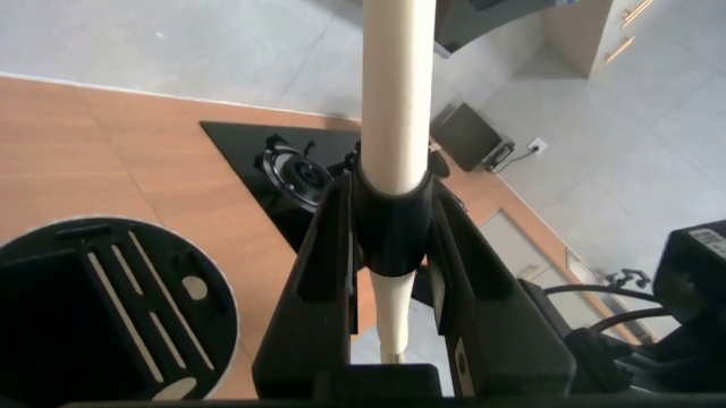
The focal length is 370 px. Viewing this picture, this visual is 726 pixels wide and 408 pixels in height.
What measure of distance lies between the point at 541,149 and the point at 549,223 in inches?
13.36

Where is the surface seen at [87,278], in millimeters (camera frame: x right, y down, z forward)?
(-156, 40, 207)

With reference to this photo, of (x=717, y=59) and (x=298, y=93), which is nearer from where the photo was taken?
(x=298, y=93)

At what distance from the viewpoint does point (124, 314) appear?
0.208 metres

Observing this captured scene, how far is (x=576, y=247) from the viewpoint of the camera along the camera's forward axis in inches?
63.33

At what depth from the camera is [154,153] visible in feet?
1.937

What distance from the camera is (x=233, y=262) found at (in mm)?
551

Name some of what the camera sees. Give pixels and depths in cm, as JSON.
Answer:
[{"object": "black hob", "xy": [301, 170], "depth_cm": 74.5}, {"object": "black slotted insert", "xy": [102, 306], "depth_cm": 20.4}]

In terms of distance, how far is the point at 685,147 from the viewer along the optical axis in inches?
55.28

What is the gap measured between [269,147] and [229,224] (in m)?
0.212

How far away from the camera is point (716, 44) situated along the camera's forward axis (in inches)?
52.33

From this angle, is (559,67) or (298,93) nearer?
(298,93)

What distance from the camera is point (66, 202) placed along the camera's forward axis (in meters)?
0.437

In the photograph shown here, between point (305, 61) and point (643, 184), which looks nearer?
point (305, 61)

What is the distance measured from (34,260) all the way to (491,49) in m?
1.445

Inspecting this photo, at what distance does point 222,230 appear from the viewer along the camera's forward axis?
58.2 cm

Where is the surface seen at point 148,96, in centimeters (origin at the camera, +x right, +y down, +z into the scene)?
(-39.1, -20.5, 66.6)

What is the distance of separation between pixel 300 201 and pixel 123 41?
0.392 meters
